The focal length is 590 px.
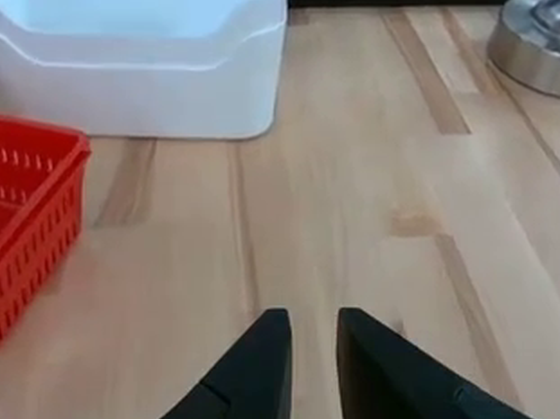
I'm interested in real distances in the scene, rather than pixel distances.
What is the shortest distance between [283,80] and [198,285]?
208mm

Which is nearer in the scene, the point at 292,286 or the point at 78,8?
the point at 292,286

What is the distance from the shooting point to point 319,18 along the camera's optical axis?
0.530 meters

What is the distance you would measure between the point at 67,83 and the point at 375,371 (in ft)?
1.126

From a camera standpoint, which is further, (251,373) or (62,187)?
(62,187)

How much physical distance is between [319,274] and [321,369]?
0.058 meters

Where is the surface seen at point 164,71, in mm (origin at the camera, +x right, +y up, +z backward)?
(-70, 84, -360)

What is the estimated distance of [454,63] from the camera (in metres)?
0.480

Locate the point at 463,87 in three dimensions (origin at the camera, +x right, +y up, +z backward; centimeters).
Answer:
(14.0, 9.3, -45.6)

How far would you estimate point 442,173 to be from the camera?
0.381 m

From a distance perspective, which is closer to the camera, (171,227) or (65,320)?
(65,320)

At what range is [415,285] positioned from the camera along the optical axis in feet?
1.020

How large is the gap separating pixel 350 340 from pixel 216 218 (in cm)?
25.6

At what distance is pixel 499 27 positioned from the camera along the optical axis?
483 millimetres

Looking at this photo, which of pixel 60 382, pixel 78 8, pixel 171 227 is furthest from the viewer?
pixel 78 8

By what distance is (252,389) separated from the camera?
0.237ft

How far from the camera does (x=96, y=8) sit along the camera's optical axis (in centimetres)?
43.3

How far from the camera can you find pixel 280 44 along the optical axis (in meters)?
0.362

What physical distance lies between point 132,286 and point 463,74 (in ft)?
1.026

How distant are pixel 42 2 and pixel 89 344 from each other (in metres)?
0.273

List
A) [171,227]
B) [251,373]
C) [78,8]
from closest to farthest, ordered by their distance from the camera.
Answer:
1. [251,373]
2. [171,227]
3. [78,8]

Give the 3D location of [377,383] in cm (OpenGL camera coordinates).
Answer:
(1.3, -2.3, -7.7)

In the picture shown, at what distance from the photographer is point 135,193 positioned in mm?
356
